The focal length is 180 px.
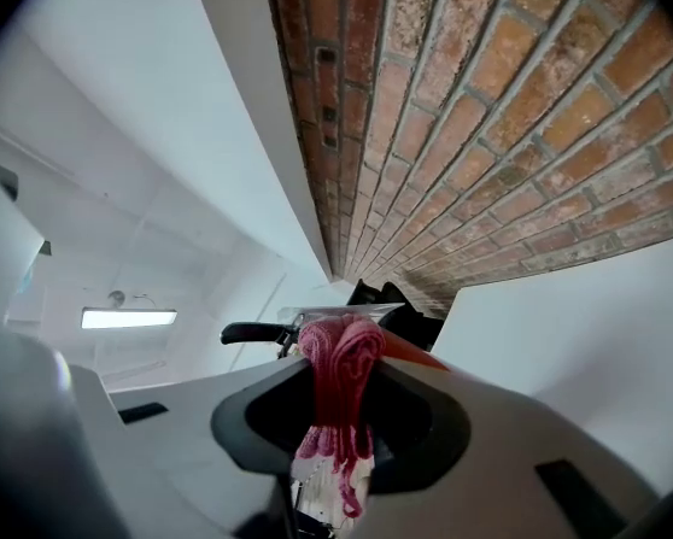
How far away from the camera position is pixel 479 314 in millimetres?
490

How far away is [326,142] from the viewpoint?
1.278 feet

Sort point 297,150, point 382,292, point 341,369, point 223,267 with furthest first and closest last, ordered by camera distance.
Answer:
1. point 223,267
2. point 382,292
3. point 297,150
4. point 341,369

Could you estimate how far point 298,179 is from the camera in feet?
1.517

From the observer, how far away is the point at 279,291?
2.792 metres

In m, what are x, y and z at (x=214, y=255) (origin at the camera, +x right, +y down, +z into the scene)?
(-1.989, -0.231, 2.666)

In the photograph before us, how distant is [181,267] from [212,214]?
873 millimetres

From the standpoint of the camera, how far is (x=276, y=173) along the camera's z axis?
14.21 inches

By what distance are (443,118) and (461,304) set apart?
633 mm

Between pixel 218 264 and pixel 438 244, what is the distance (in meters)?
3.296

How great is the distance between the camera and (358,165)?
16.22 inches

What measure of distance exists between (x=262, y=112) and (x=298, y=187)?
256mm

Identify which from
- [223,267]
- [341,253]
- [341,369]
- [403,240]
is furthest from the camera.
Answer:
[223,267]

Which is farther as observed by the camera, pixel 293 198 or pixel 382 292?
pixel 382 292

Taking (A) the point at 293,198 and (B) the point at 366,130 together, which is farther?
(A) the point at 293,198

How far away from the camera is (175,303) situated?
7.542ft

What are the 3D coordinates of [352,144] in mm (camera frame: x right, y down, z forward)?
(35, -277, 355)

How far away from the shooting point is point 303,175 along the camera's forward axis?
1.552 ft

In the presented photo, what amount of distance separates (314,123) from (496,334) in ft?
2.294

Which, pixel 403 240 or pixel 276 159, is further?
pixel 403 240

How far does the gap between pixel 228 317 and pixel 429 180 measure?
10.541 feet

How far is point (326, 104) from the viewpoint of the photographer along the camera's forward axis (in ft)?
0.931

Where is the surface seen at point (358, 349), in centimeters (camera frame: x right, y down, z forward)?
(1.2, 4.3, 9.4)
